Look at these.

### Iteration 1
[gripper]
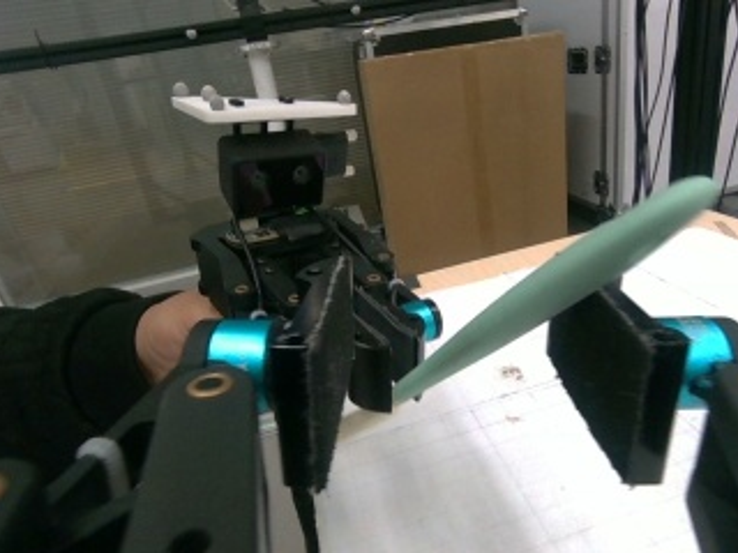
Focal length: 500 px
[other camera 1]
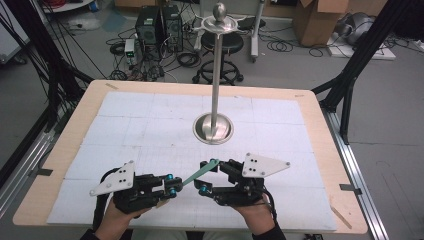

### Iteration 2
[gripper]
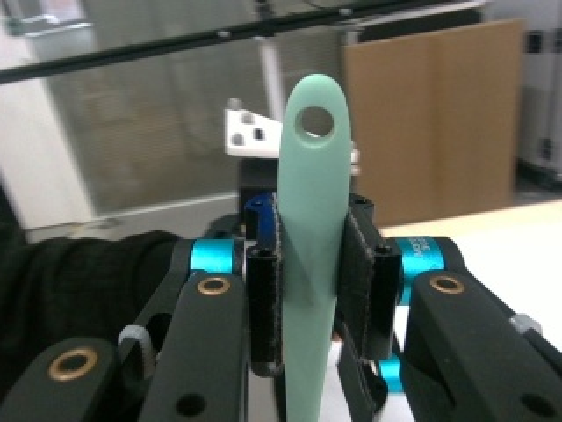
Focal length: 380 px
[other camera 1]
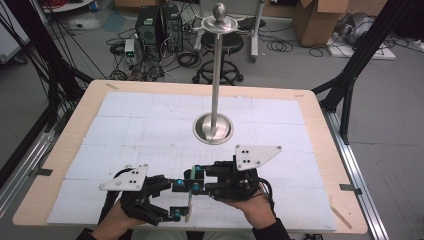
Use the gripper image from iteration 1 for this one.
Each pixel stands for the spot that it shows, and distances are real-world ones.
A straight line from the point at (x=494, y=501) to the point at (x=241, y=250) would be 0.21 m long.

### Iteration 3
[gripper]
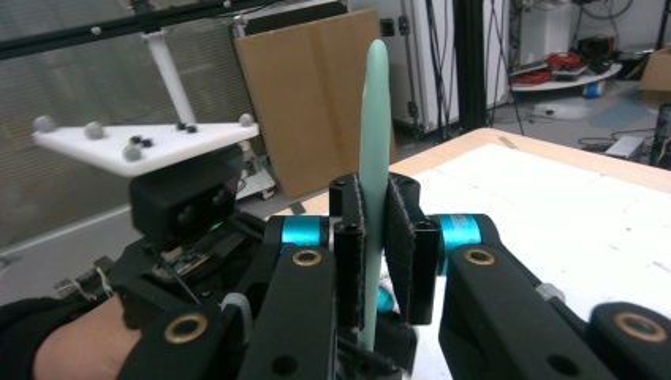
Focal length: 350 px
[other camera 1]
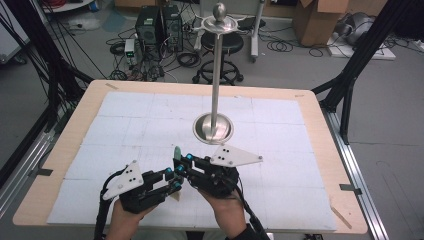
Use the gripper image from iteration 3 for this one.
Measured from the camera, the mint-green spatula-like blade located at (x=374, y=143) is 0.10 m away.
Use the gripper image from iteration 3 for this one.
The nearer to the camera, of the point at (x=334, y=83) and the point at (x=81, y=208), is the point at (x=334, y=83).
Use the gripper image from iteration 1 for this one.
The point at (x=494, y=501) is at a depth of 0.29 m.
